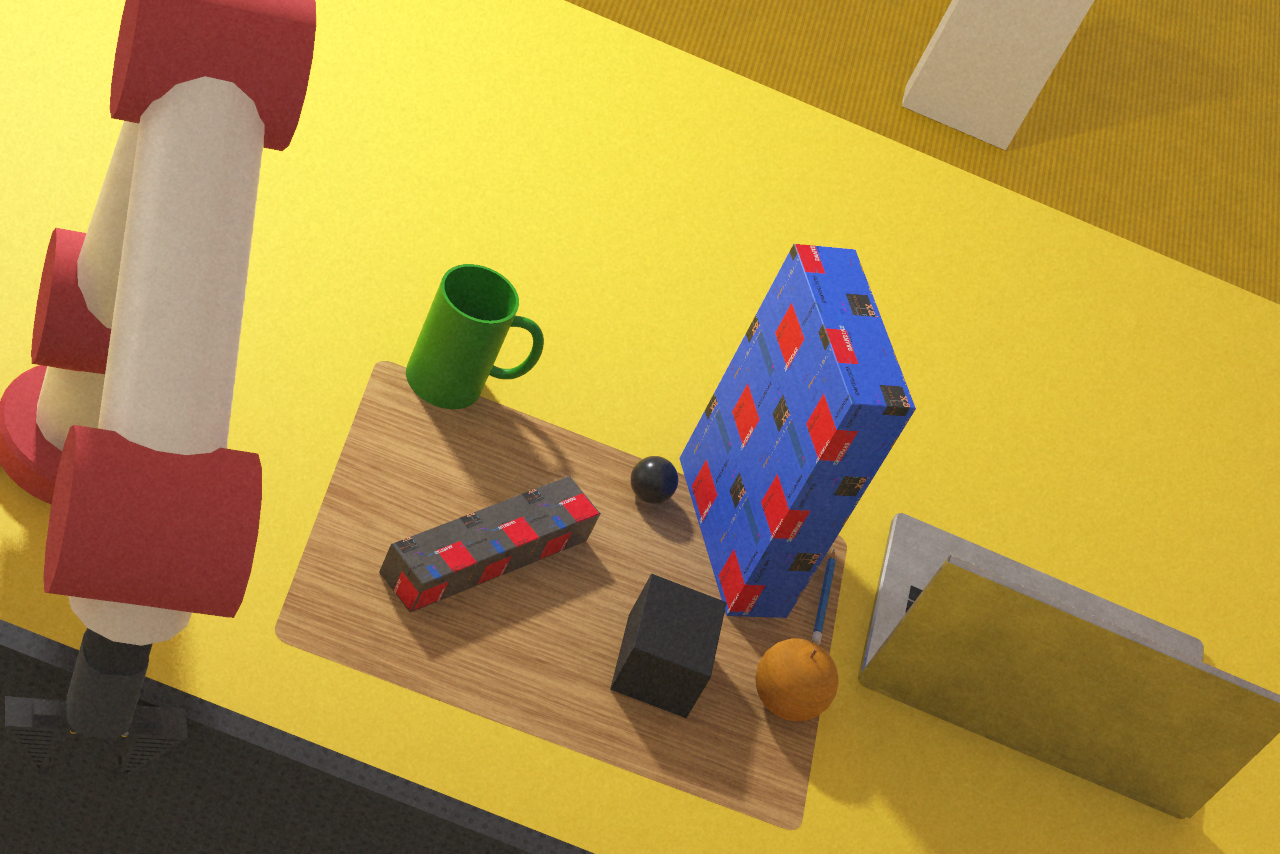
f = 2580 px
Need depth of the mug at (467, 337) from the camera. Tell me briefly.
Looks like 7.3 ft.
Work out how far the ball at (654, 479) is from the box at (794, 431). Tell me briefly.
About 0.6 ft, straight-line.
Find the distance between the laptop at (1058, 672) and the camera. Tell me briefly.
Roughly 7.1 ft.
